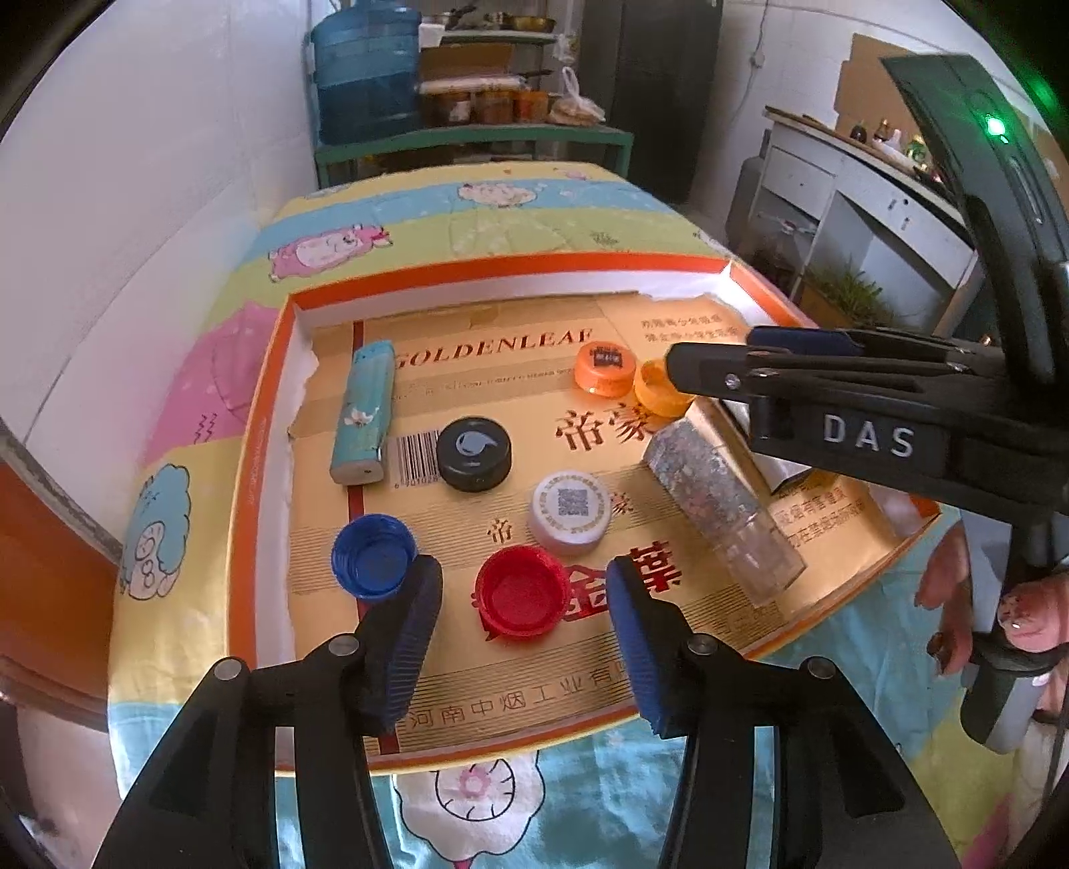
Query: Tell me how wide the red cap near (523, 592) is.
(1) 6.2 centimeters
(2) 3.2 centimeters
Result: 2
Query: At what distance from the camera does the red cap near (523, 592) appear?
(1) 28.8 centimeters
(2) 62.6 centimeters
(3) 13.3 centimeters
Result: 3
